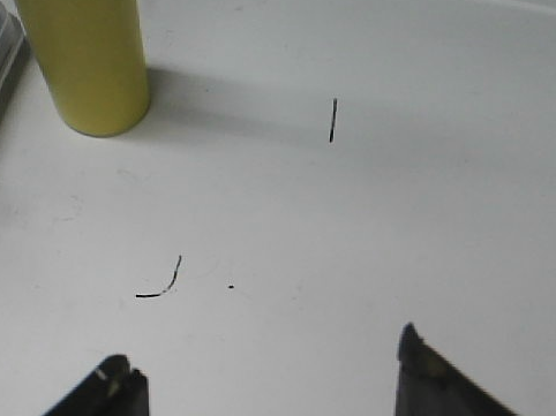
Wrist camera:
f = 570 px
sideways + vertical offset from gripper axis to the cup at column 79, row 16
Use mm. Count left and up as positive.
[+95, +74]

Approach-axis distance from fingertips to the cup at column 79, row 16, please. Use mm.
209

